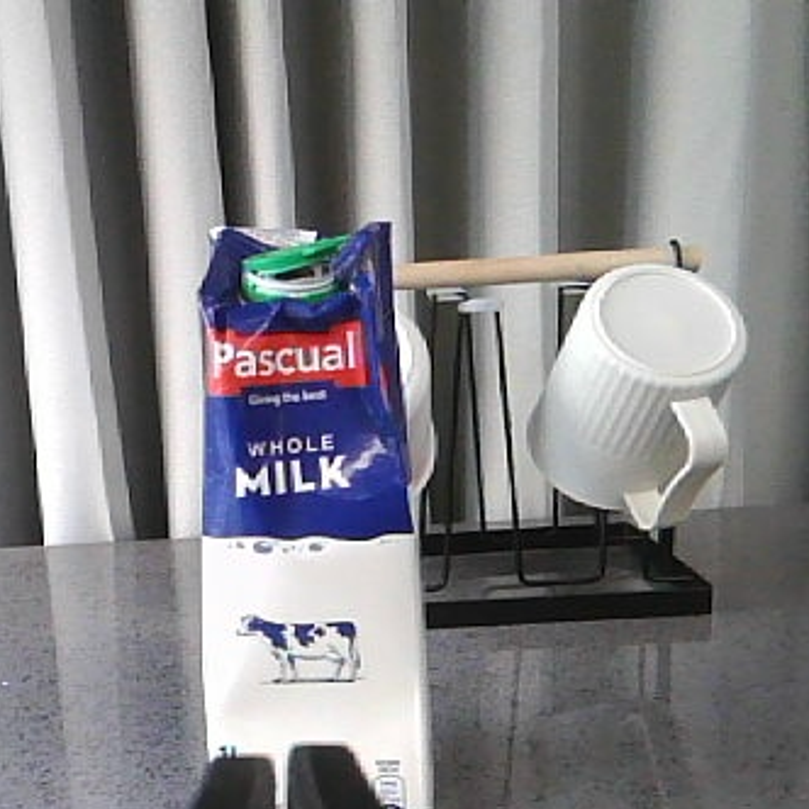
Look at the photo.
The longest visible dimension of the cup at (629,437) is 0.118 metres.
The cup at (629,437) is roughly 0.082 metres across.
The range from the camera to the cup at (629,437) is 0.561 metres.
